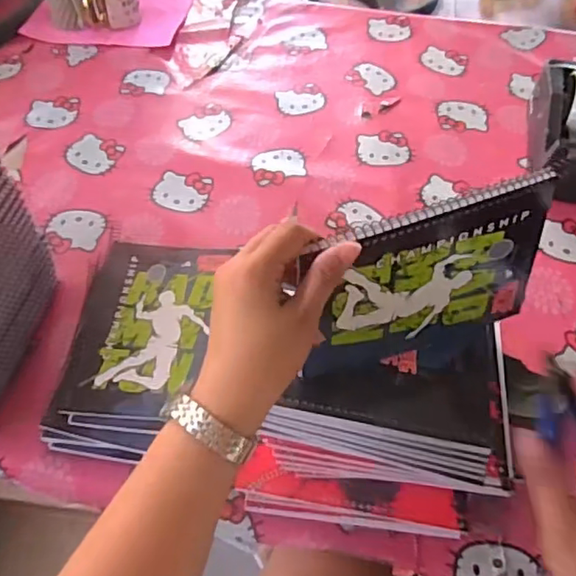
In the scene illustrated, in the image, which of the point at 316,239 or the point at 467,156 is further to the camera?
the point at 467,156

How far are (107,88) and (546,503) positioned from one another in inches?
32.79

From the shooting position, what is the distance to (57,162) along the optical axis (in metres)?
0.81

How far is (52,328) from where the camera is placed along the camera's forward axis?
0.66 metres

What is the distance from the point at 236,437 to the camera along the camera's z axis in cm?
34.3

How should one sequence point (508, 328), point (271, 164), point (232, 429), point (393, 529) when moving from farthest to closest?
point (271, 164) → point (508, 328) → point (393, 529) → point (232, 429)

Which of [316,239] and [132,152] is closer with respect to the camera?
[316,239]

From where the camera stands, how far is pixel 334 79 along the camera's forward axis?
36.71 inches

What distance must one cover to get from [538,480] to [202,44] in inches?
33.93

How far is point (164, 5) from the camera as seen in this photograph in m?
1.04

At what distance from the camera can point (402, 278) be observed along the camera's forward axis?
16.50 inches

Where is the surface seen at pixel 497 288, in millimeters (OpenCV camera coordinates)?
(168, -3, 475)

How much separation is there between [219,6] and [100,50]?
24.4cm

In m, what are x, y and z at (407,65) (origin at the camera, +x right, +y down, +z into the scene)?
(0.204, -0.383, 0.953)

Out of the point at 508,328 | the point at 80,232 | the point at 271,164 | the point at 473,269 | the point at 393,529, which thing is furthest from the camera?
the point at 271,164

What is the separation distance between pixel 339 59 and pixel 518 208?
0.65m

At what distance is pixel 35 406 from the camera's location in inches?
24.46

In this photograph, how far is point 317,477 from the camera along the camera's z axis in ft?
1.77

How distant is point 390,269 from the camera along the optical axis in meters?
0.41

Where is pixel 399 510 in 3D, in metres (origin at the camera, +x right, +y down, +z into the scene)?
(0.095, 0.185, 0.529)

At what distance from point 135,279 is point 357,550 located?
0.34 m

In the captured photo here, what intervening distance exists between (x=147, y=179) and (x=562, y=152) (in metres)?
0.56

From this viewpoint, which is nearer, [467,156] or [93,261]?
[93,261]
